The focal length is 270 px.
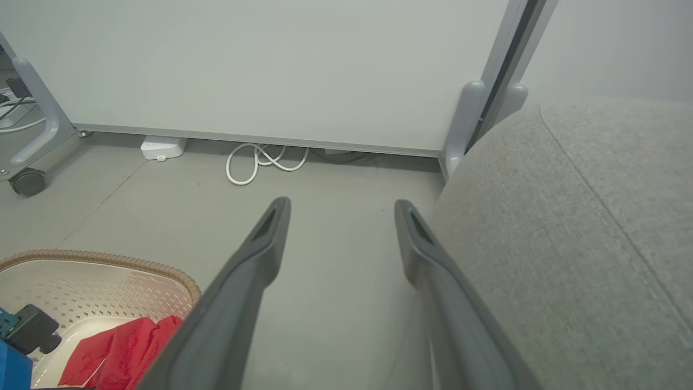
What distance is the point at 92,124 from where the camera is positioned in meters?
0.628

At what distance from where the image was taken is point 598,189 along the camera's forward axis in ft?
0.468

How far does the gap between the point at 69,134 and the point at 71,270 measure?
53.8 centimetres

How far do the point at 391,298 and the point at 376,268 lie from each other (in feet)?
0.189

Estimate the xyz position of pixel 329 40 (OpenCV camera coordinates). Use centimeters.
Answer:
(-2.4, -26.5, 45.4)

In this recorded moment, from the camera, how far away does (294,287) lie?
1.456ft

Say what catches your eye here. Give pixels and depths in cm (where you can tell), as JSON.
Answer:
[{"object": "partition", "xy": [270, 65], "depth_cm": 49.3}, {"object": "seat", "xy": [568, 227], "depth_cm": 14.3}, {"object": "white cable", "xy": [254, 163]}, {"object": "floor", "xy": [335, 260], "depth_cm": 48.4}]

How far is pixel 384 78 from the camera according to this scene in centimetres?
49.3

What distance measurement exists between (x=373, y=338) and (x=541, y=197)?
324mm

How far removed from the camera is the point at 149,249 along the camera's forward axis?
0.482 m

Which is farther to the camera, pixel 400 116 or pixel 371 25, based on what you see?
pixel 400 116

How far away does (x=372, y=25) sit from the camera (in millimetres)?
432

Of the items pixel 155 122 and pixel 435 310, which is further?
pixel 155 122

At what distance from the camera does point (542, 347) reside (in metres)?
0.128

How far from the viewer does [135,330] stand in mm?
309

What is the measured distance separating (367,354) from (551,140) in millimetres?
352

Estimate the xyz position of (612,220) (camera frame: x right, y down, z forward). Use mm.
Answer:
(138, 14, 128)

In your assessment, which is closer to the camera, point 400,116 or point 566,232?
point 566,232
